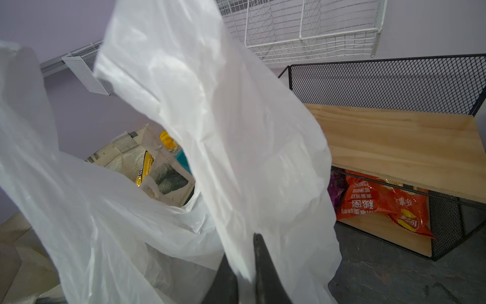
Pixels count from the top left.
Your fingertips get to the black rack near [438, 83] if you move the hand 304 mm to the right, 50 mm up and 213 mm forward.
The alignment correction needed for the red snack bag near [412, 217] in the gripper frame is 298 mm to the right and 154 mm down.
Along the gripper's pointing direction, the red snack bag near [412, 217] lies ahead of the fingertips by 151 mm.
